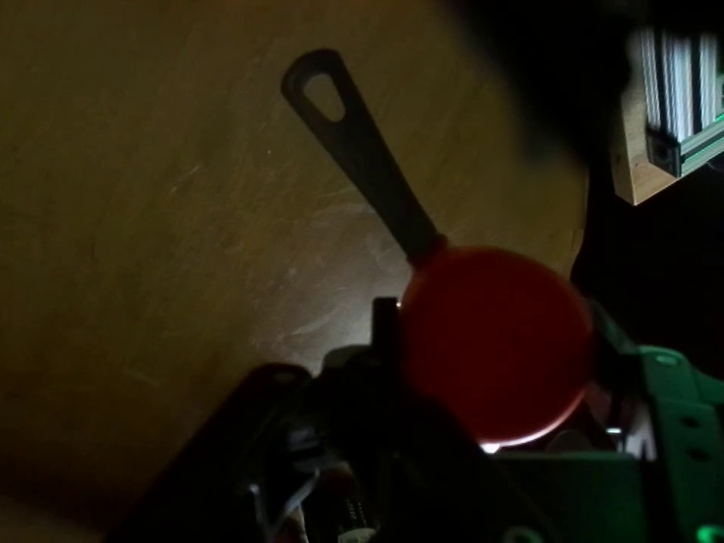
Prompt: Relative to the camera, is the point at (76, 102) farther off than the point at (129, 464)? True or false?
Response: False.

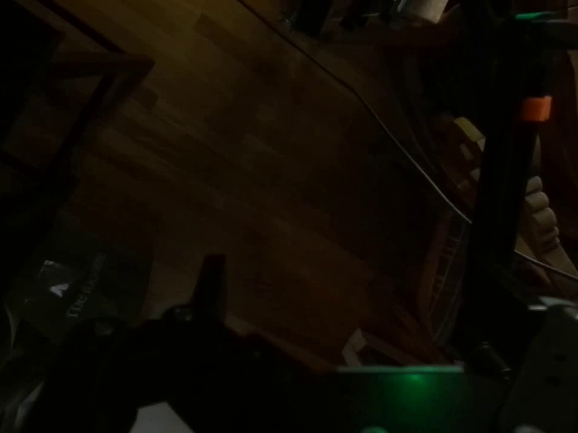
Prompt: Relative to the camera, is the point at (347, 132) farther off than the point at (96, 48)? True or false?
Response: True.

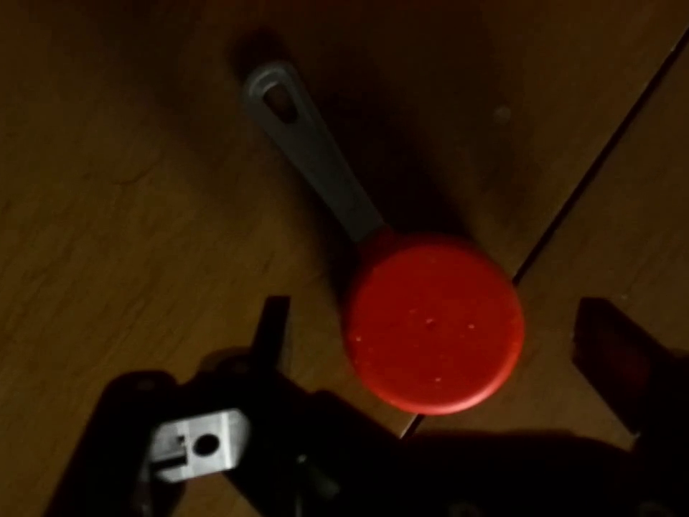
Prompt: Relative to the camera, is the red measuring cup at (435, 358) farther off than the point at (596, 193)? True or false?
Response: False.

